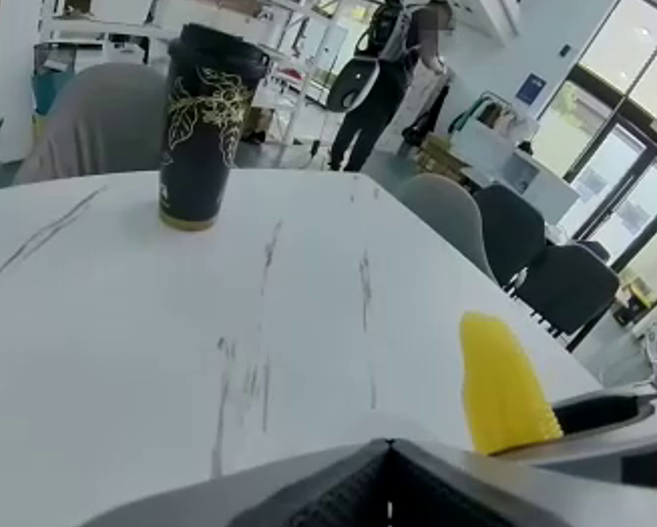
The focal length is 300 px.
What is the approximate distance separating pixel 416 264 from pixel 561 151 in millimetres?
4925

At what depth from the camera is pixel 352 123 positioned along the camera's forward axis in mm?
2284

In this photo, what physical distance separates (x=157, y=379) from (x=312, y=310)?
0.152 metres

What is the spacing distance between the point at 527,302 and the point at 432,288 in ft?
4.032

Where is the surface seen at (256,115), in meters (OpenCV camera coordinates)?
(-0.683, -1.343, 2.686)

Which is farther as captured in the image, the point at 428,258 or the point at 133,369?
the point at 428,258

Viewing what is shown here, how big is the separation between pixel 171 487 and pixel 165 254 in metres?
0.207

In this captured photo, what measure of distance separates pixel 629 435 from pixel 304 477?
0.124m

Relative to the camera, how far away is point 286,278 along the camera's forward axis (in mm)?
325

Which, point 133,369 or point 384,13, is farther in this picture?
point 384,13

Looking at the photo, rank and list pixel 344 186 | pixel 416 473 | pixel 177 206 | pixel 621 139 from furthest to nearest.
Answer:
pixel 621 139 → pixel 344 186 → pixel 177 206 → pixel 416 473

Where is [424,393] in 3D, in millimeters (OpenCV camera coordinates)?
(91, 126, 265)

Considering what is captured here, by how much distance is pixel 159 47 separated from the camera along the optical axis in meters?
1.839

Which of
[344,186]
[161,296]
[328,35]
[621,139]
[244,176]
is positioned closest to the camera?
[161,296]

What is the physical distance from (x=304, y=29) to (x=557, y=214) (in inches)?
100.68

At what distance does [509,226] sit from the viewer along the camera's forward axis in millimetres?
1199

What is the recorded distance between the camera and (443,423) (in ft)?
0.794

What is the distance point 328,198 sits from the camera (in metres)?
0.517

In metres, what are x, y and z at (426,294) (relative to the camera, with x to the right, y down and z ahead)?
(0.136, 0.043, 0.402)

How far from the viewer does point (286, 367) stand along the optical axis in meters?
0.241

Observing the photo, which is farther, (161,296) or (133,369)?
(161,296)

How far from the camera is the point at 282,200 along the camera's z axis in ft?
1.483

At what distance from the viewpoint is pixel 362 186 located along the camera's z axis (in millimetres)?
626
